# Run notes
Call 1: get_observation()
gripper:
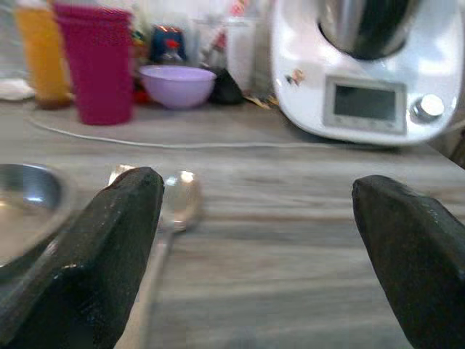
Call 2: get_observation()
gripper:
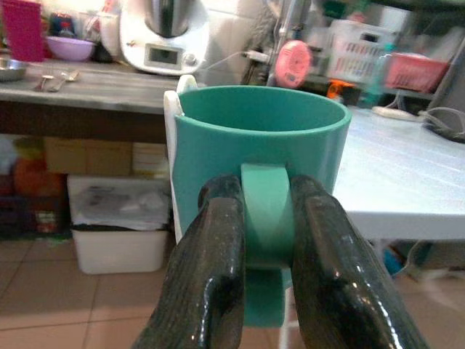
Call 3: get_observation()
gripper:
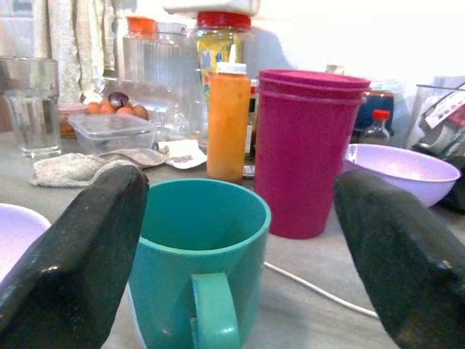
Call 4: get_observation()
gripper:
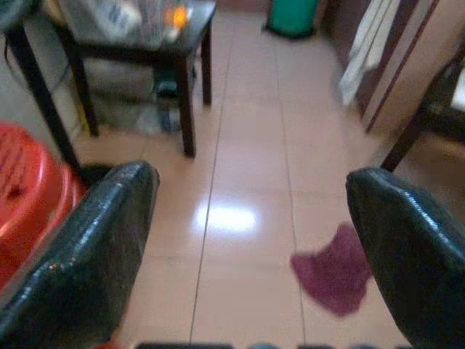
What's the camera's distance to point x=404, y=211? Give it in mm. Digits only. 69
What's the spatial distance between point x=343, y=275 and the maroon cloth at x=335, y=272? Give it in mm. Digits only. 24
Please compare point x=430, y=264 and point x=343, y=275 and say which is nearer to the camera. point x=430, y=264
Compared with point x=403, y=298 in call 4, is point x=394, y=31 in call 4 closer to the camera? No.
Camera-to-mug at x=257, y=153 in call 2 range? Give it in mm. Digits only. 94
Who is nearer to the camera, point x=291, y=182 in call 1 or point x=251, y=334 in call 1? point x=251, y=334 in call 1
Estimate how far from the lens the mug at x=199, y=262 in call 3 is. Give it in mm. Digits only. 131
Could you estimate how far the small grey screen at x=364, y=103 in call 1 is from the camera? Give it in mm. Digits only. 446
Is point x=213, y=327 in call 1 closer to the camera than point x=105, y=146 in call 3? Yes.
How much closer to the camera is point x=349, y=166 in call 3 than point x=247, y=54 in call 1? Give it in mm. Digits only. 287
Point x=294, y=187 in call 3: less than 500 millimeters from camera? Yes.
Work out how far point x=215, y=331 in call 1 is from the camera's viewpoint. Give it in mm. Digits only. 170
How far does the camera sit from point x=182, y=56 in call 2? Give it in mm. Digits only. 1002
